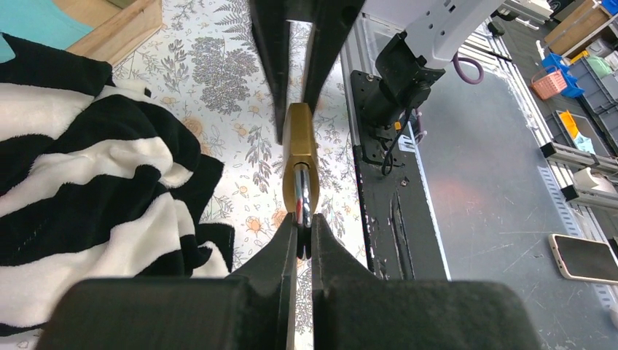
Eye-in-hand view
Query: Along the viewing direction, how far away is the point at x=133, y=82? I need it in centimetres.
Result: Roughly 35.5 centimetres
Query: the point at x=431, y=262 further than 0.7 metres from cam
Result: No
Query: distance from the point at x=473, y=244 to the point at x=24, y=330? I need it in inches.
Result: Roughly 21.4 inches
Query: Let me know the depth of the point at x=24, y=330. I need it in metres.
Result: Roughly 0.232 metres
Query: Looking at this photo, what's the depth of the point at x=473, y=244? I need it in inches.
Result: Roughly 19.6 inches
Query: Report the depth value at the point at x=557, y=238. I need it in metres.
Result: Roughly 0.571 metres
